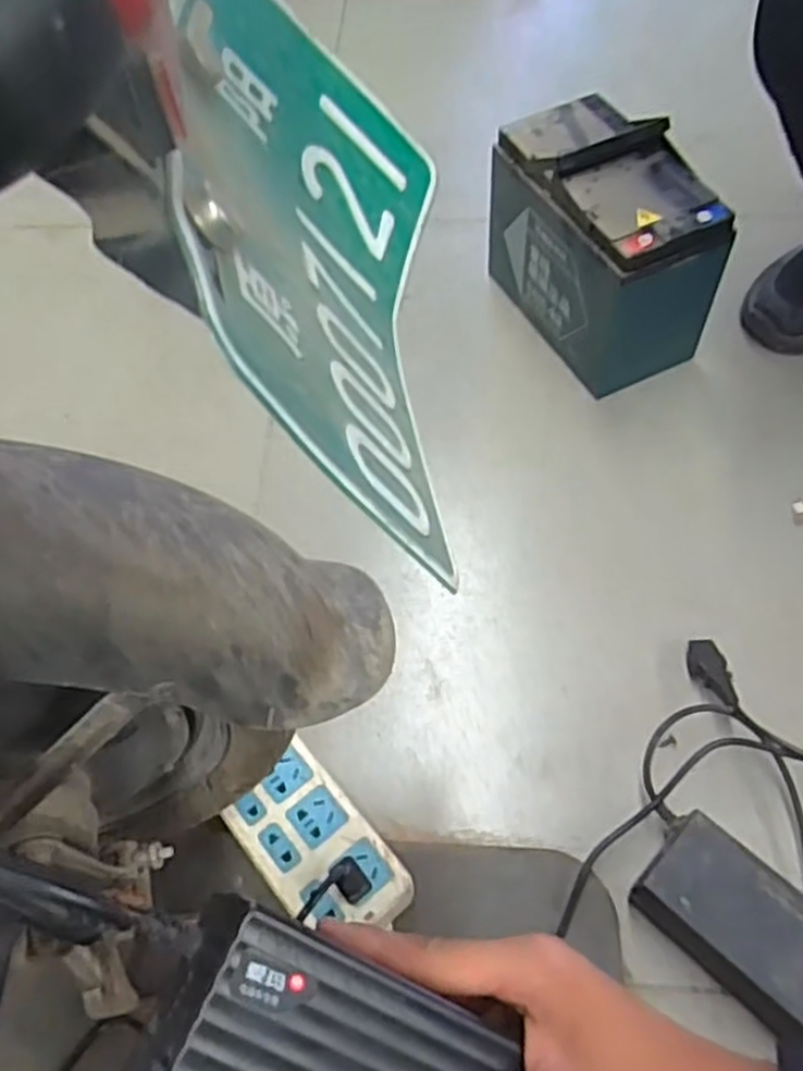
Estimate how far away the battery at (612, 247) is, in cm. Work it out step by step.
Edges: (597, 94), (597, 399)
True size ≈ 30.0 cm
Size in pixels = 399 - 94 = 305 px
Focal length ≈ 810 px
Distance from the camera = focal length * true size / size in pixels = 810 * 30.0 / 305 = 79.7 cm
